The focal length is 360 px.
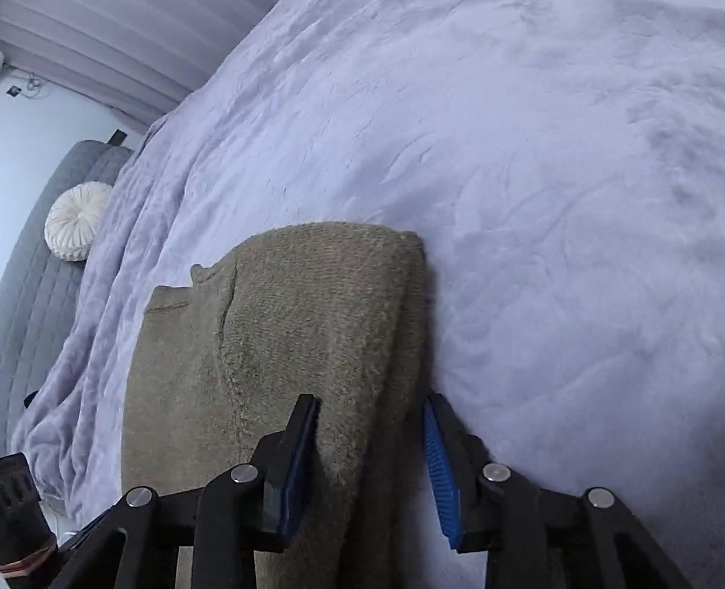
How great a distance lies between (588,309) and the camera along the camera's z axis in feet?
0.307

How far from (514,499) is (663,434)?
1.94 inches

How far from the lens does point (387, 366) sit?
0.111 m

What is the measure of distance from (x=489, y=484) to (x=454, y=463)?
0.035ft

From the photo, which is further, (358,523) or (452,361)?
(452,361)

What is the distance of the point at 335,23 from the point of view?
358 millimetres

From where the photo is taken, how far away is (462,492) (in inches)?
2.63

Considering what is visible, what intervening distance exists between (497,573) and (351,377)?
0.070 meters

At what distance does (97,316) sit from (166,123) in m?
0.997

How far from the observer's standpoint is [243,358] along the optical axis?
0.151 metres

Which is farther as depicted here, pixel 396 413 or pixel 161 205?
pixel 161 205

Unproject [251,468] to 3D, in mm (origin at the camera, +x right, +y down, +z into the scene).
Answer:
(-27, 42, 77)

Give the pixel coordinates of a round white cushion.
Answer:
(76, 221)

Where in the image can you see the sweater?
(275, 325)

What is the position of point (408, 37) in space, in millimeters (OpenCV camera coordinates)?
(37, -217, 244)

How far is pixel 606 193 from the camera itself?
0.332ft

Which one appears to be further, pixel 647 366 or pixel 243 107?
pixel 243 107

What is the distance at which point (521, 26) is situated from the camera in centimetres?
16.2

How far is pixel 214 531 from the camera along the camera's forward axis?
2.12 inches
